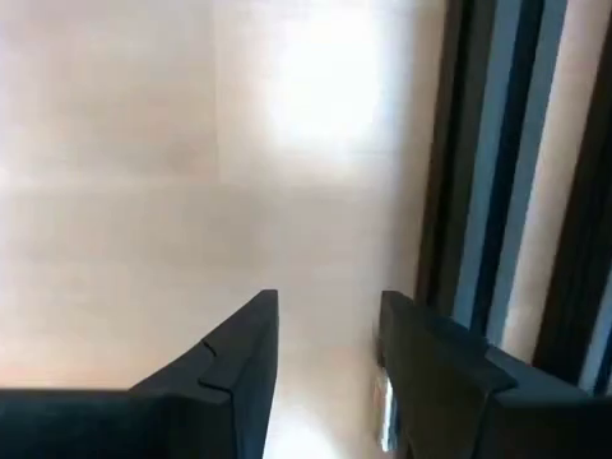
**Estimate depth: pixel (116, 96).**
3.8 inches

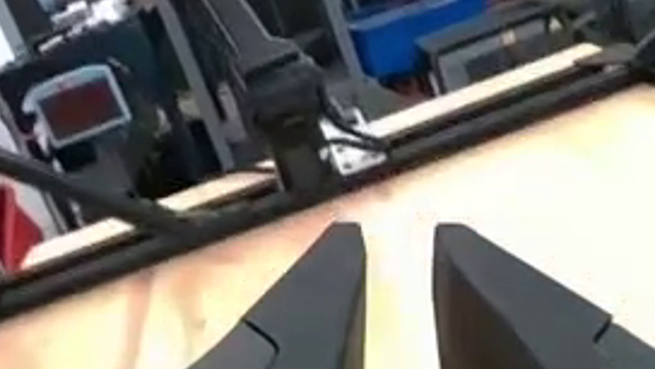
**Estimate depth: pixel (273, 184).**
33.0 inches

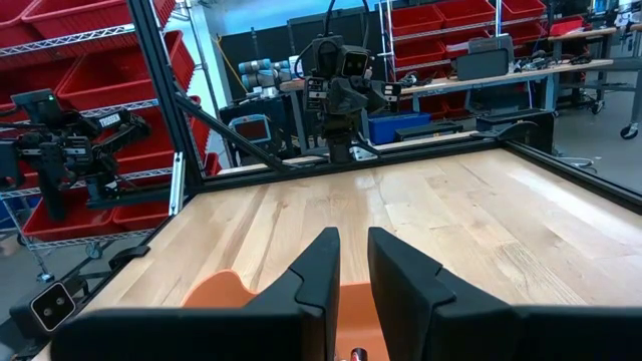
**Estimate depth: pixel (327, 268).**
2.9 inches

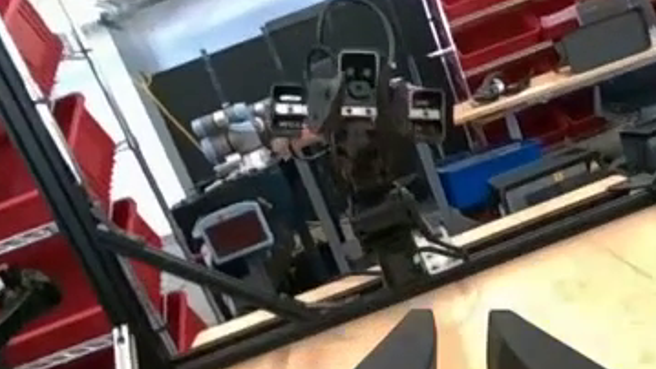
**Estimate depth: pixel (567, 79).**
117.8 inches

